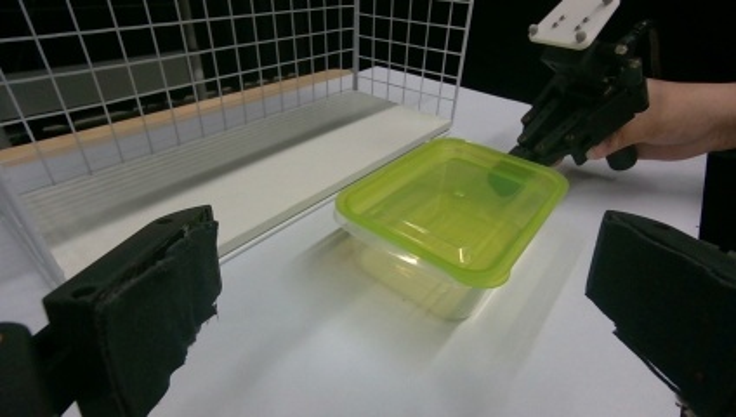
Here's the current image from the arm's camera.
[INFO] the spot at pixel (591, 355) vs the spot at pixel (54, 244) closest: the spot at pixel (591, 355)
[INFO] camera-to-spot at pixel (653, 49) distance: 28 cm
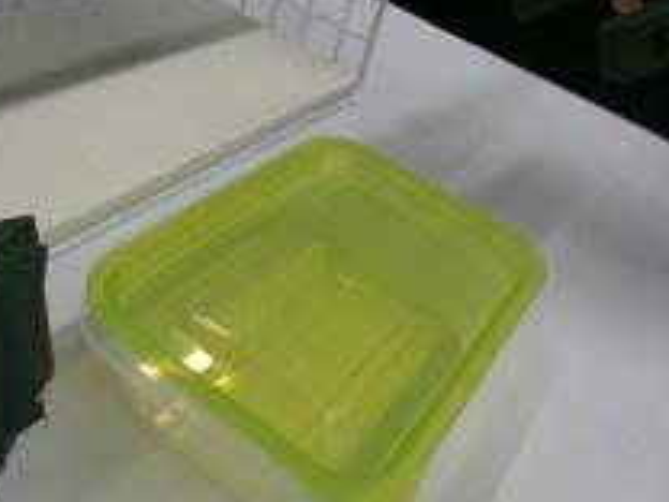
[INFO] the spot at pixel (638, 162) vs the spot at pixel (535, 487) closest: the spot at pixel (535, 487)
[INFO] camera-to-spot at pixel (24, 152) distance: 29 cm
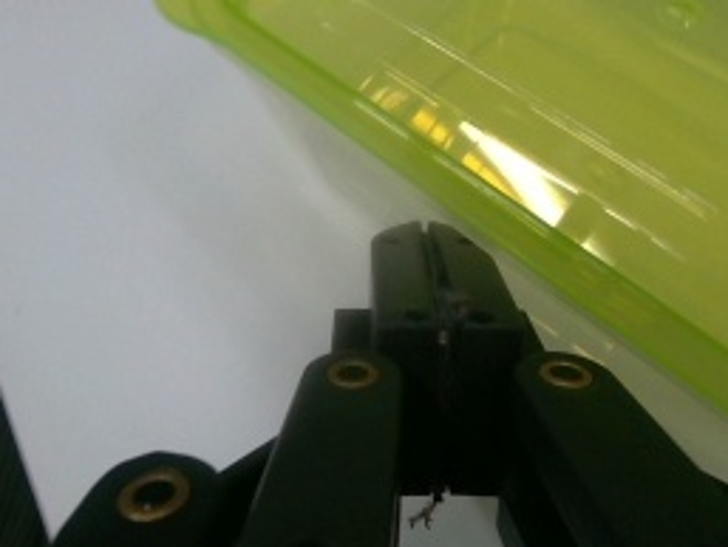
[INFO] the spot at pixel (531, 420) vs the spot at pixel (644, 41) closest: the spot at pixel (531, 420)
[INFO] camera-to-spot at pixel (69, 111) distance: 16 cm
